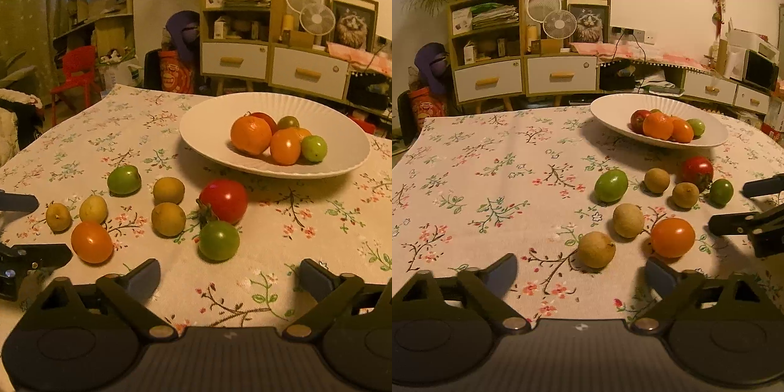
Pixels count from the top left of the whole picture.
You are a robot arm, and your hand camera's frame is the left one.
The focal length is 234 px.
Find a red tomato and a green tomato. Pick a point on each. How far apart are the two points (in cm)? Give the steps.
Red tomato: at (224, 200), depth ≈ 16.6 cm
Green tomato: at (218, 239), depth ≈ 14.8 cm
Difference across the image ≈ 2.6 cm
Depth difference = 16.6 - 14.8 = 1.8 cm
Total distance = √(difference across the image² + depth difference²) = √(2.6² + 1.8²) = 3.2 cm
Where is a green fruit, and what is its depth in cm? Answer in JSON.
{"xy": [124, 179], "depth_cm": 20.2}
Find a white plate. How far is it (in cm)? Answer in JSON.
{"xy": [205, 136], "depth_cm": 24.4}
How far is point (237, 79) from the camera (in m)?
1.147
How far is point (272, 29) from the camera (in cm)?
87.4
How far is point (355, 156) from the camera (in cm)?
20.2
